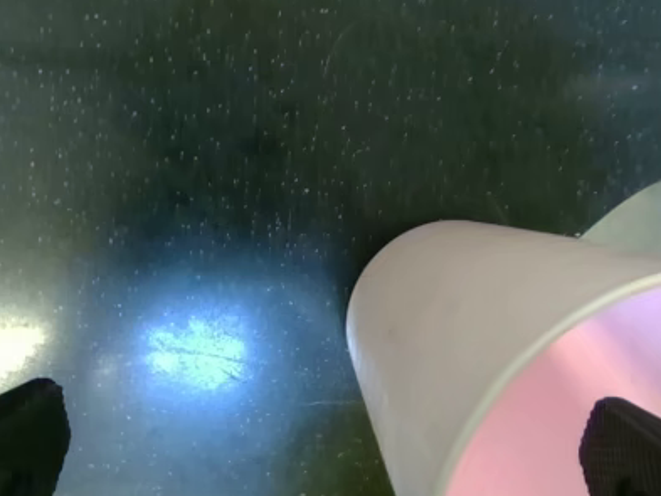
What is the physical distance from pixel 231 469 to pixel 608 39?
0.555ft

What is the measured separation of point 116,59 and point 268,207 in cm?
5.3

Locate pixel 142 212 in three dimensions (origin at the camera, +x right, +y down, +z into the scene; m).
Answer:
(-0.050, -0.009, 0.140)

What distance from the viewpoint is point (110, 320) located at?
0.144 meters

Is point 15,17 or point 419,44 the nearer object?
point 15,17

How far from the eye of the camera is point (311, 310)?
0.523 ft

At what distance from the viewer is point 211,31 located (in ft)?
0.446

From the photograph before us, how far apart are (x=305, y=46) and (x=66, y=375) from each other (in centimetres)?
10.9

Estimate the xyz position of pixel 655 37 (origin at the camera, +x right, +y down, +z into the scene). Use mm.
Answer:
(95, -62, 167)

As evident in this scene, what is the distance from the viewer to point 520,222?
0.171m

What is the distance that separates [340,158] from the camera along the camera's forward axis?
152mm

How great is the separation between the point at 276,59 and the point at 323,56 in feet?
0.042

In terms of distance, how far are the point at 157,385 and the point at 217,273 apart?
37mm

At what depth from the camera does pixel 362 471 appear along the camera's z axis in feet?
0.582

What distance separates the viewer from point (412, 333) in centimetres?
11.4

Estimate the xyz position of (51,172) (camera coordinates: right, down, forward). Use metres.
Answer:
(-0.070, -0.019, 0.133)

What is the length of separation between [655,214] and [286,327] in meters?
0.117

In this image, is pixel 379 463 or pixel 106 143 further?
pixel 379 463

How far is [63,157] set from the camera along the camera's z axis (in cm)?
13.3

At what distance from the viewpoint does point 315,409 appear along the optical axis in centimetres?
16.8

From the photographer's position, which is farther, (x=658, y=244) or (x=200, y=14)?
(x=658, y=244)
